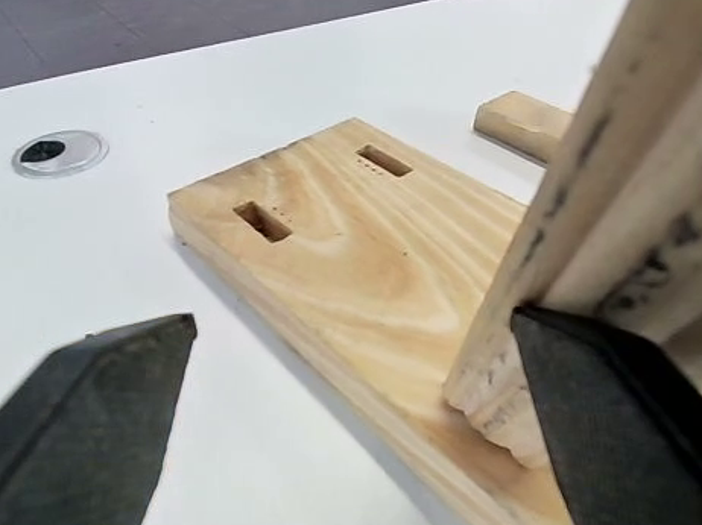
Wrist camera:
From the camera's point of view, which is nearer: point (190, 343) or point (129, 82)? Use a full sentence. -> From the camera's viewpoint, the closer of point (190, 343) and point (129, 82) is point (190, 343).
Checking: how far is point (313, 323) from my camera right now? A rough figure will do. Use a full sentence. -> The distance from the camera to point (313, 323) is 7 in.
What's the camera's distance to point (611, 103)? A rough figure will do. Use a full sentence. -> The estimated depth of point (611, 103) from the camera is 3 in.
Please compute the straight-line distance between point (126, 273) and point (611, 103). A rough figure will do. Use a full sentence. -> In the real scene, point (126, 273) and point (611, 103) are separated by 9 in, point to point.
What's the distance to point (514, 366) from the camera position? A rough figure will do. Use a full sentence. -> From the lens, point (514, 366) is about 4 in away.
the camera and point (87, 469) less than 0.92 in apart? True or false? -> False.
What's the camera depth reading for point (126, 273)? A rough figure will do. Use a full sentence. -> The distance between the lens and point (126, 273) is 10 in.
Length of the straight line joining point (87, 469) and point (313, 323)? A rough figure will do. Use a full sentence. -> The distance of point (87, 469) from point (313, 323) is about 5 in.
